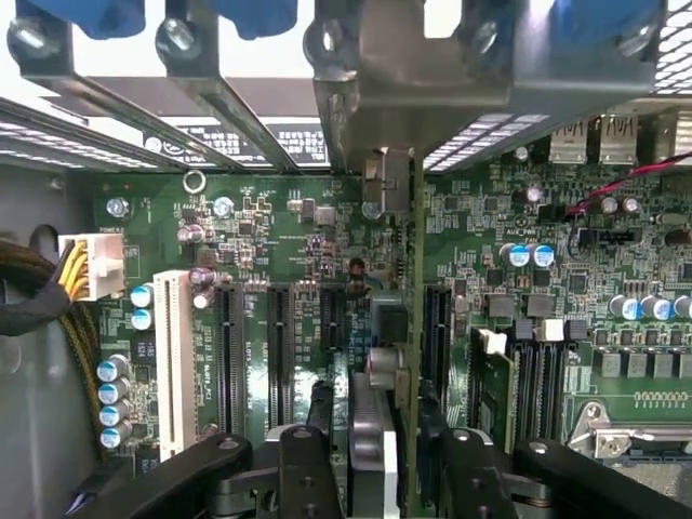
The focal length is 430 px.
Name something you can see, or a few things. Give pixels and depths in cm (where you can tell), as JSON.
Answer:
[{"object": "green motherboard", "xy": [269, 237], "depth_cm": 16.8}, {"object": "gpu", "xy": [389, 324]}, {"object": "yellow-wired connector", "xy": [92, 265], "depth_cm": 14.6}]

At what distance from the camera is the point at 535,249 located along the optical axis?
16.1cm

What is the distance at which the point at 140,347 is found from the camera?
0.548 ft

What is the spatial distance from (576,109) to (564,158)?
93 millimetres

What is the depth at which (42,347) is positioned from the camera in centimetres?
14.9

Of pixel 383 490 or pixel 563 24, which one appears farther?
pixel 383 490

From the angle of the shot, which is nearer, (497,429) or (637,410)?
(497,429)

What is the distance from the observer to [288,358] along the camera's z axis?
171 millimetres

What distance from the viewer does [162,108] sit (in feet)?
0.261

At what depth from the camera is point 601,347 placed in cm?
17.2

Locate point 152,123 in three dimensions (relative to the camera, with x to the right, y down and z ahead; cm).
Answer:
(-4.1, -3.0, 9.0)

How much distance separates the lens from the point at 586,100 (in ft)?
0.204

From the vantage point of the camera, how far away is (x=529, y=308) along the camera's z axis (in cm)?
16.5

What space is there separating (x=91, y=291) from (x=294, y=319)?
73mm

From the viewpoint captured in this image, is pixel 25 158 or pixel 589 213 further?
pixel 589 213

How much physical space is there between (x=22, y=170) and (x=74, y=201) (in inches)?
1.02

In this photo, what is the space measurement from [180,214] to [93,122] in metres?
0.077

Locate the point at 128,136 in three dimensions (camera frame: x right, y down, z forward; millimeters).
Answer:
(-54, -32, 106)
